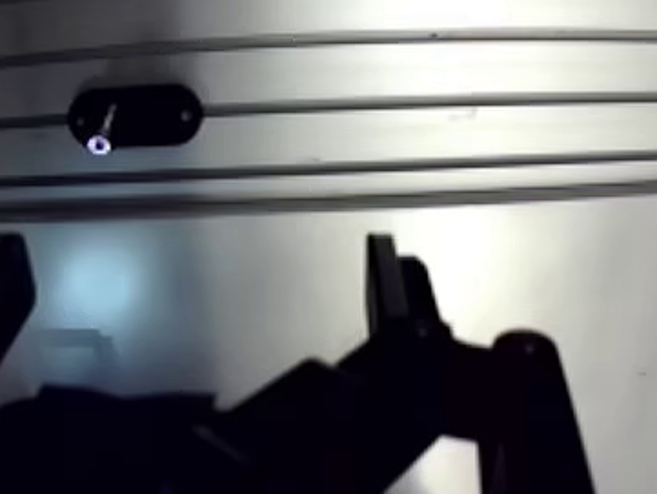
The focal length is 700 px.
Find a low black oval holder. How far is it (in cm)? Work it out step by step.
Position in the image: (144, 113)
Endpoints: (133, 86), (137, 146)
Span in the image = sqrt((137 - 133)^2 + (146 - 86)^2) = 60 px
True span ≈ 4.5 cm
Depth = focal length * true span / span in the image = 700 * 4.5 / 60 = 52.5 cm
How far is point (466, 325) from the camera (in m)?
0.58
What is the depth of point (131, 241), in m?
0.55
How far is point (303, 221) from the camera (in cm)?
54.3
